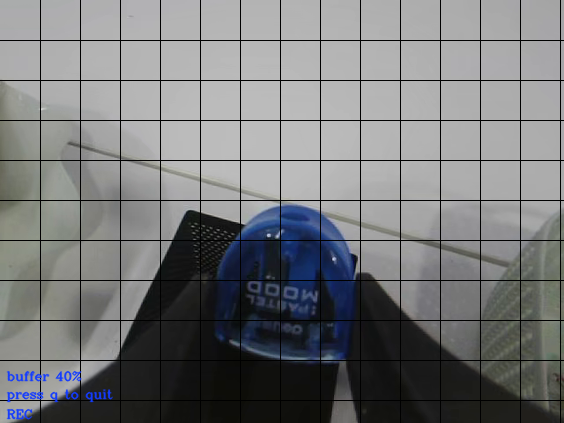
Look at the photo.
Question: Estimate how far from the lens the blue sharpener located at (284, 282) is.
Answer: About 4.2 in from the camera.

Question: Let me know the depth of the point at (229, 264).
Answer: 4.3 in from the camera.

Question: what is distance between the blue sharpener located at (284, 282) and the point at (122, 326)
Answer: Roughly 7.2 in.

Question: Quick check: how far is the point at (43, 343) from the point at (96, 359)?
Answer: Roughly 1.3 in in a straight line.

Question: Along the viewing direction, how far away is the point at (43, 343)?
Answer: Estimated at 9.6 in.

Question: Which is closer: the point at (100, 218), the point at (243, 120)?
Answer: It looks like the point at (100, 218) is nearer.

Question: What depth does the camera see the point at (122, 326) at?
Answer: I'd estimate 10.0 in.

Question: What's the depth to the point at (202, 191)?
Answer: Depth: 12.3 in.

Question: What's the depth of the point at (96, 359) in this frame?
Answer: Depth: 9.5 in.

